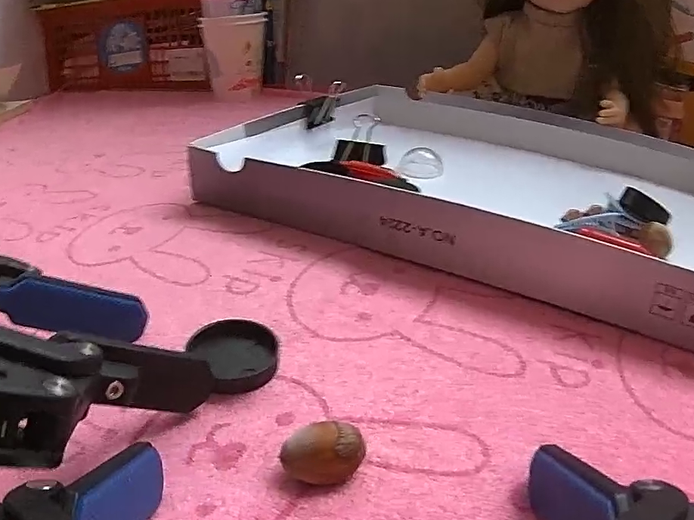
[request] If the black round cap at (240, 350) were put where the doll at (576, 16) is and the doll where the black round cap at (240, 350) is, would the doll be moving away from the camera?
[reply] no
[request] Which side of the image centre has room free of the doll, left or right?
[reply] left
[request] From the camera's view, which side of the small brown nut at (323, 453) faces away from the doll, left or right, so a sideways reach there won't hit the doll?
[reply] left
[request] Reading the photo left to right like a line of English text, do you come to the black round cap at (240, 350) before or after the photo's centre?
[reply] before
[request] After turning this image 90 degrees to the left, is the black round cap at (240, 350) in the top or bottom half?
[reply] bottom
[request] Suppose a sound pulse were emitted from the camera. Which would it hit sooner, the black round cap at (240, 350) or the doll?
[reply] the black round cap
